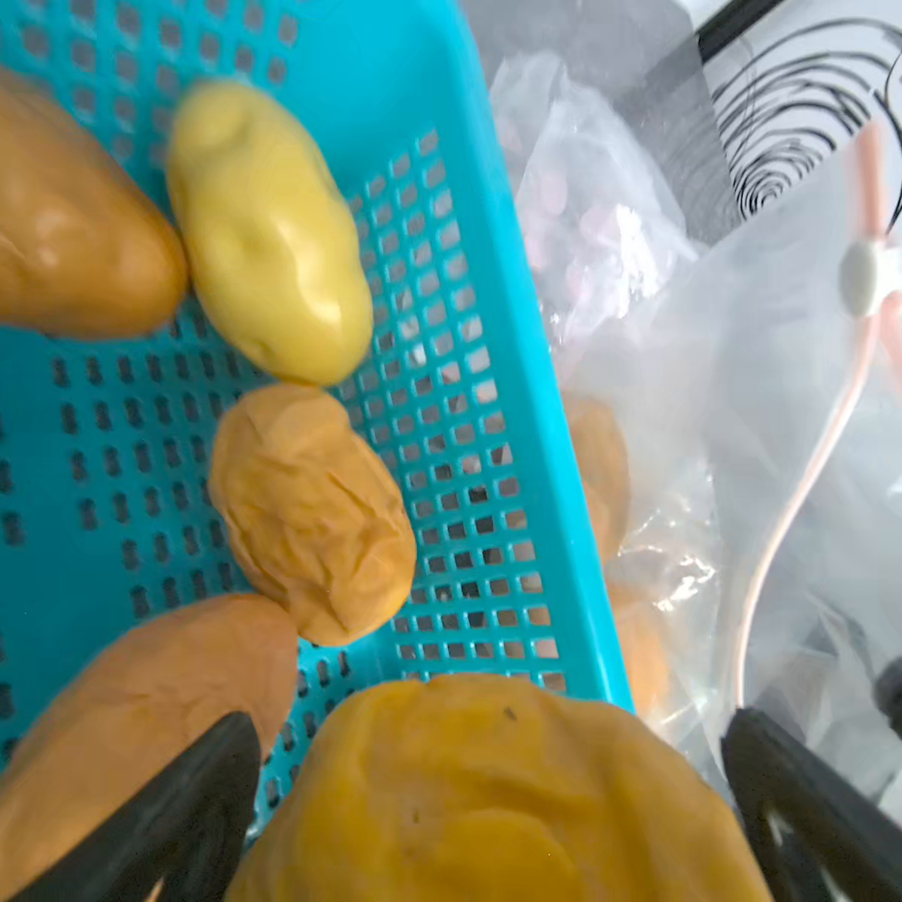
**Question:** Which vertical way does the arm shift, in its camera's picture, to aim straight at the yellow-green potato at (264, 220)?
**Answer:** Shift up, then it points at the yellow-green potato at (264, 220).

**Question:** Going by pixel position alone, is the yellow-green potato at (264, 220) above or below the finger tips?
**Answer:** The yellow-green potato at (264, 220) appears above the finger tips in the picture.

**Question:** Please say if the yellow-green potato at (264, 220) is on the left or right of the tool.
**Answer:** Left, as far as I can tell.

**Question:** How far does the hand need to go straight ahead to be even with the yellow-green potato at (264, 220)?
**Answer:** 11 cm from the fingertips.

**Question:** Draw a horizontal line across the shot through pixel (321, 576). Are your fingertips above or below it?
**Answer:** In the shot, the fingertips are below pixel (321, 576).

